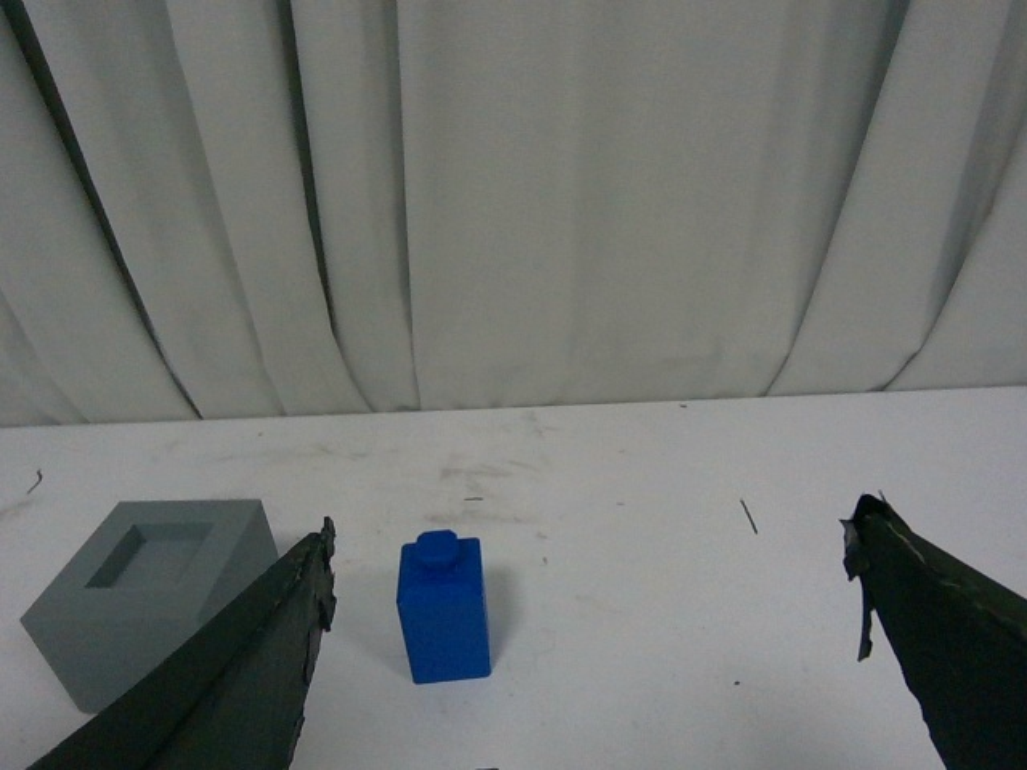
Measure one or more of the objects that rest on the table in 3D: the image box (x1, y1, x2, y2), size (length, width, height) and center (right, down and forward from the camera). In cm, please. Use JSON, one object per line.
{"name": "blue rectangular bottle", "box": [396, 529, 491, 683], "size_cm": [4.5, 3.1, 8.9], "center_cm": [-3.8, 12.7, 35.5]}

